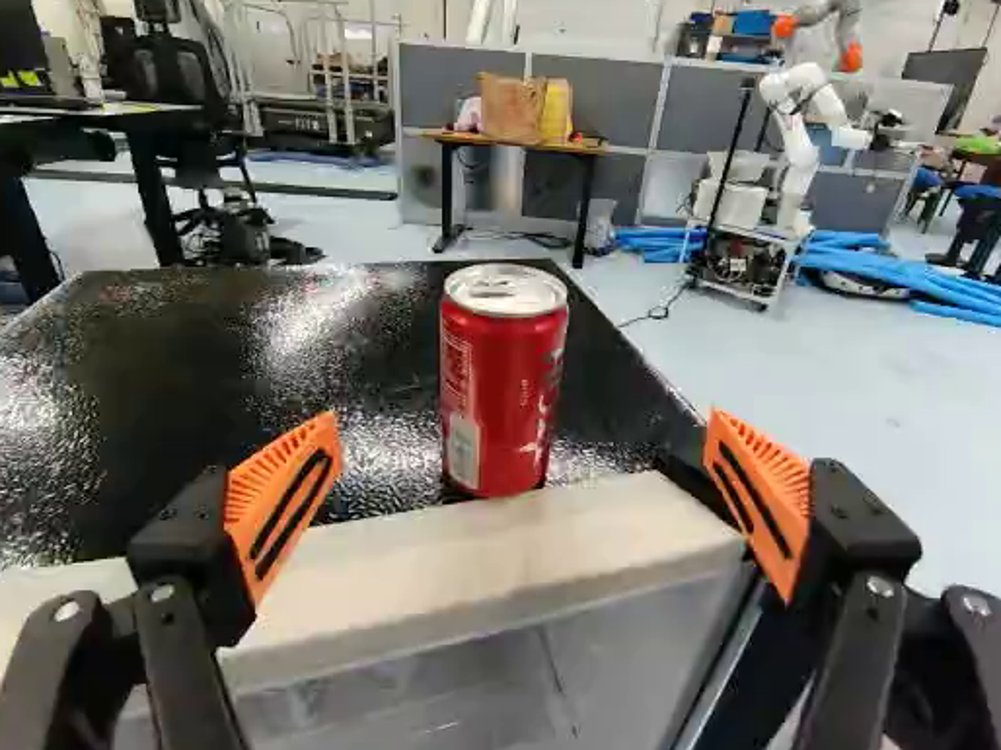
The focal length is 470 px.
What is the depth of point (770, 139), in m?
2.691
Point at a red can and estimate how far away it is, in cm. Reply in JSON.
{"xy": [499, 392], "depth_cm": 19.7}
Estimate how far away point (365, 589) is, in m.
0.182
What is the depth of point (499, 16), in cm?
340.5
